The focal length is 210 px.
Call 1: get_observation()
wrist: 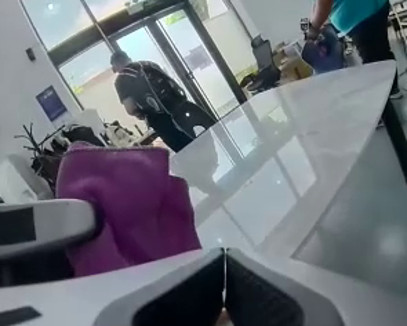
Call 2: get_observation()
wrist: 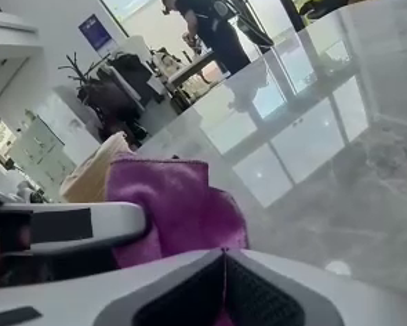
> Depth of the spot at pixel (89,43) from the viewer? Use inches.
101.0in
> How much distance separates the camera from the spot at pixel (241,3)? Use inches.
110.8in
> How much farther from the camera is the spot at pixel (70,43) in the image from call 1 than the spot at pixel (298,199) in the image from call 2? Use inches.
107.1in
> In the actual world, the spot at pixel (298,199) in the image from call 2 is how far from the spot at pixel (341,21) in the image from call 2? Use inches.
23.3in
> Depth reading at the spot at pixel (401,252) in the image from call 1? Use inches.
24.1in
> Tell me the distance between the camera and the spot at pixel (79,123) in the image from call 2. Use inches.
101.8in
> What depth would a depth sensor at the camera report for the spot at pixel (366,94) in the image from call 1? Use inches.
14.1in
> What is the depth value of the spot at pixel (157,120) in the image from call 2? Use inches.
122.6in
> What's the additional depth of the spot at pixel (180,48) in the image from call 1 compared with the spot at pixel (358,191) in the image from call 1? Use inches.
101.2in
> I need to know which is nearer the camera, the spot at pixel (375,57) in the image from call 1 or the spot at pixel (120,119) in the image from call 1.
the spot at pixel (375,57) in the image from call 1
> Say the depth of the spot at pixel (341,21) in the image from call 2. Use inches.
17.2in
